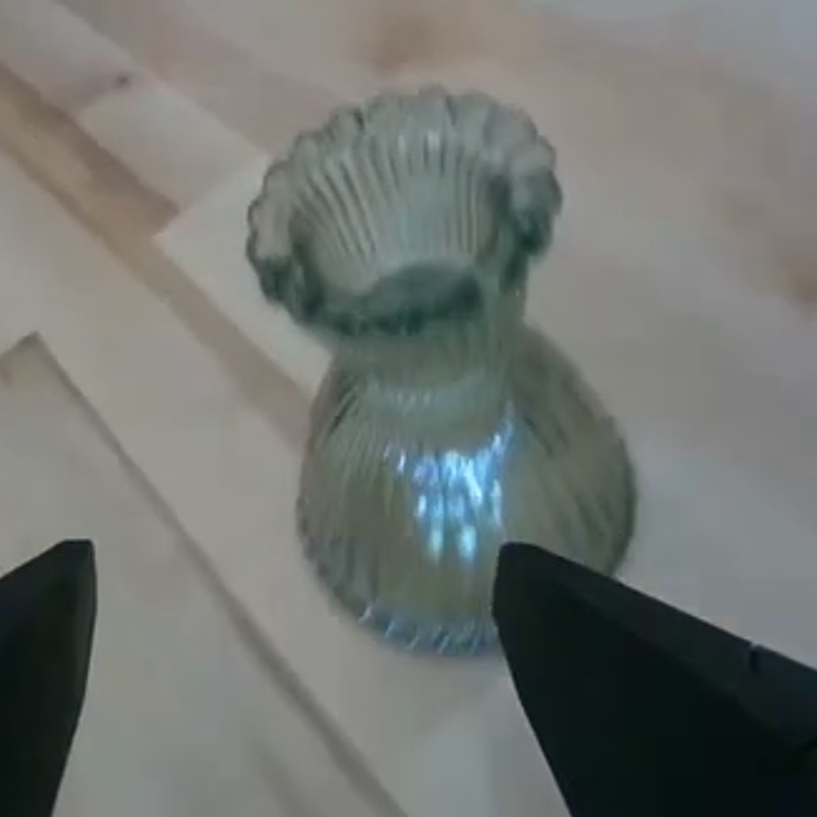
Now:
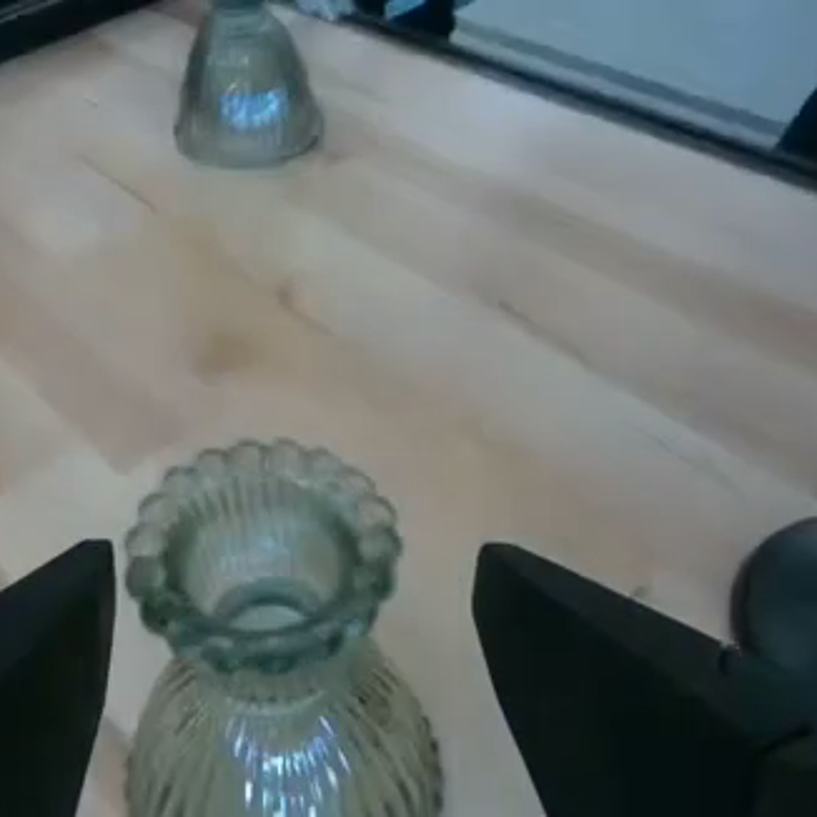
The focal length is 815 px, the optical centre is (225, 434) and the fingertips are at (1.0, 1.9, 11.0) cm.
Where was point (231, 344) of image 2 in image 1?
[412, 30]
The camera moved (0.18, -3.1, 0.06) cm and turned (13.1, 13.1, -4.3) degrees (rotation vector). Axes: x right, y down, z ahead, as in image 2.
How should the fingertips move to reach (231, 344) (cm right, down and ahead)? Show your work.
Same point in image 1: (412, 30)
Lens distortion: small
Corrected for the turn = (412, 30) rotated by (-13.1, -13.1, 4.3) degrees = (235, 256)
Parallax in y = 256 - 344 = -88 px
Pixels from centre = 256 - 434 = -178 px
Depth = (focal length · move down - pixels from centre · move ahead) / parallax = (815 · (-3.1) - (-178) · 0.06) / (-88) = (-2526.5 - (-10.68)) / (-88) = -2515.82 / (-88) = 28.6 cm
Right of the camera = (x - centre x) · depth / focal length = (231 - 225) · 28.6 / 815 = 0.2 cm
Down from the camera = (y - centre y) · depth / focal length = (344 - 434) · 28.6 / 815 = -3.2 cm
From the fingertips = (right, down, depth) - fingertips = (0.2, -3.2, 28.6) - (1.0, 1.9, 11.0) = (-0.8, -5.1, 17.6) cm
If I closed now, would that point be between the fingertips? no
